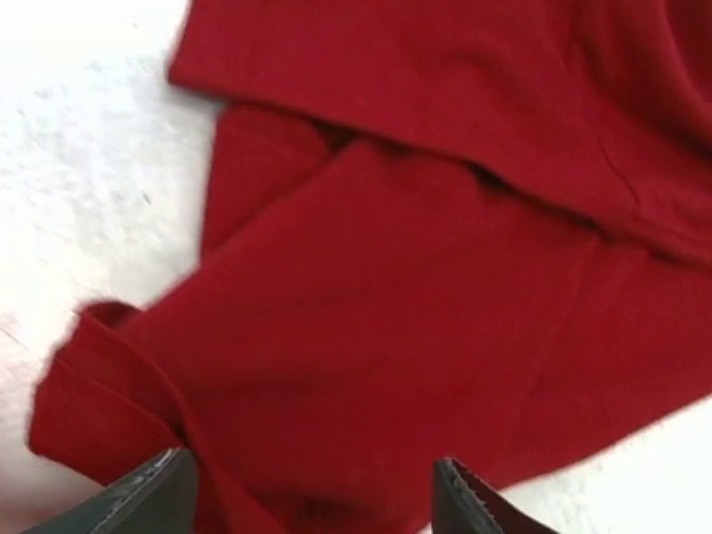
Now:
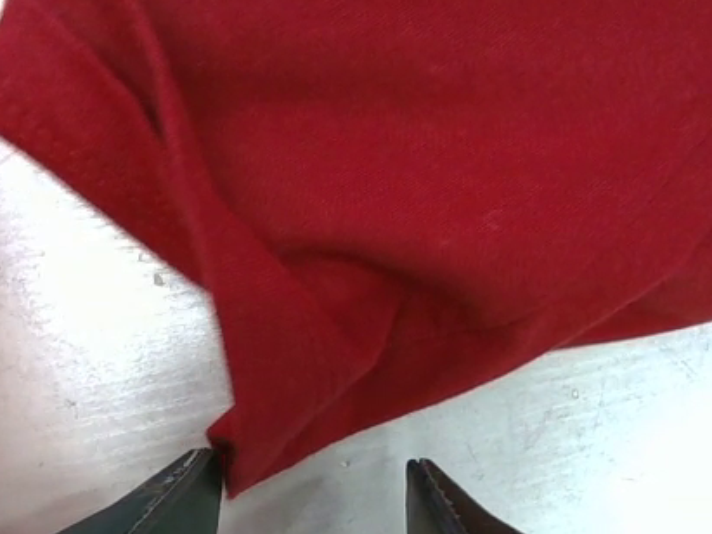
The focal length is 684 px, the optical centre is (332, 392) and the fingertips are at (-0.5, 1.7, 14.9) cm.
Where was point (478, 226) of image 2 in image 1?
[371, 463]
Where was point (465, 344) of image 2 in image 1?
out of view
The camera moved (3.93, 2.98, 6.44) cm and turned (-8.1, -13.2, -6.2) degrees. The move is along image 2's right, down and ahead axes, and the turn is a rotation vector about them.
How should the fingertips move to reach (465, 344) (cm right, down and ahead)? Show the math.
Same point in image 1: out of view, so can't triangulate
Depth: about 16.8 cm
Right of the camera = (x - centre x) * depth / focal length = (465 - 332) * 16.8 / 684 = 3.3 cm
Down from the camera = (y - centre y) * depth / focal length = (344 - 392) * 16.8 / 684 = -1.2 cm
Offset = (right, down, depth) - fingertips = (3.3, -1.2, 16.8) - (-0.5, 1.7, 14.9) = (3.8, -2.9, 1.9) cm
Between the fingers? no
